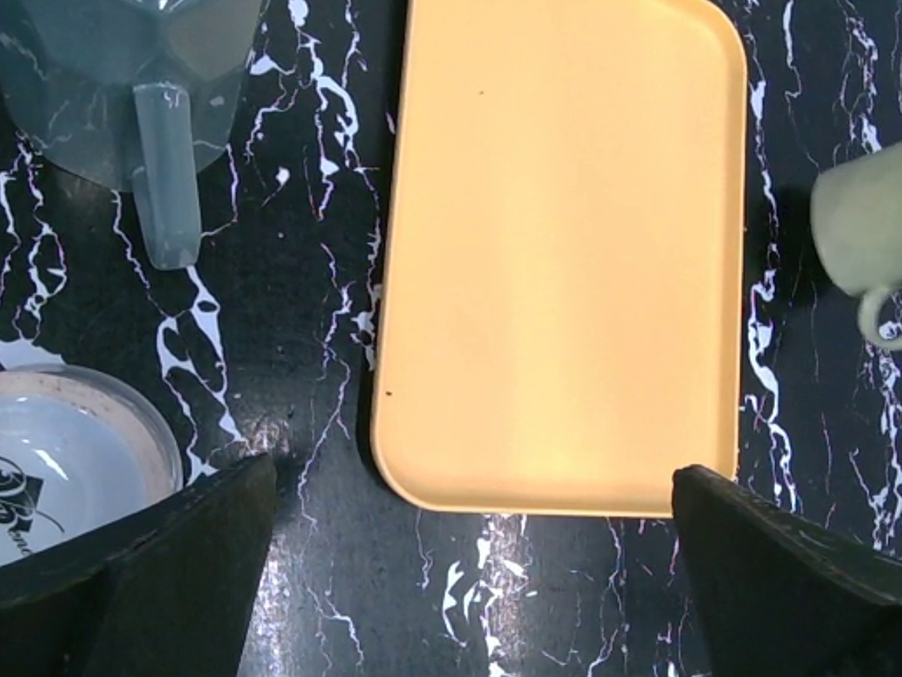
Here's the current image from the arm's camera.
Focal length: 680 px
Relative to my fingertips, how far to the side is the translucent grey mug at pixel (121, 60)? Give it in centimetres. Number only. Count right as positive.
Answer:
-9.6
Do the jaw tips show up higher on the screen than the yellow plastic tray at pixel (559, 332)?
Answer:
no
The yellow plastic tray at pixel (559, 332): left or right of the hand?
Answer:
right
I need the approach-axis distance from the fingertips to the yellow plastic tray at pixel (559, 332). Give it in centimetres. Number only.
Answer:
16.8
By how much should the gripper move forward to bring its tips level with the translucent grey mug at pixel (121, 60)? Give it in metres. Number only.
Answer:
0.101
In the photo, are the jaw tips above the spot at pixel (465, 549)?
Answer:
yes
